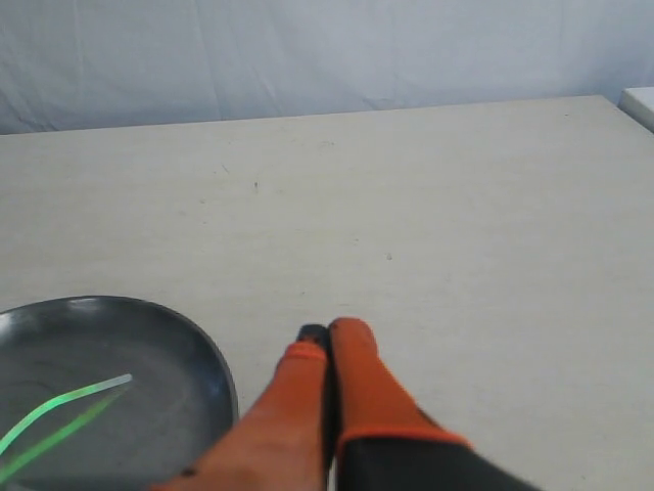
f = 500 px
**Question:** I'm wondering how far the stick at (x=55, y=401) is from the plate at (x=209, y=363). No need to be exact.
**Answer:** 101 millimeters

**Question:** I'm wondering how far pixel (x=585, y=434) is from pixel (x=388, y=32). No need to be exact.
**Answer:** 511 millimeters

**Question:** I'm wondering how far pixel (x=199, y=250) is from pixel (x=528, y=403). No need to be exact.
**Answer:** 287 millimeters

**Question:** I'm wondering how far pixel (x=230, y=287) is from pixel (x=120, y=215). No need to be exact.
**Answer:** 171 millimeters

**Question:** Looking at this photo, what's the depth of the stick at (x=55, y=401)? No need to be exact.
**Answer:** 327 millimeters

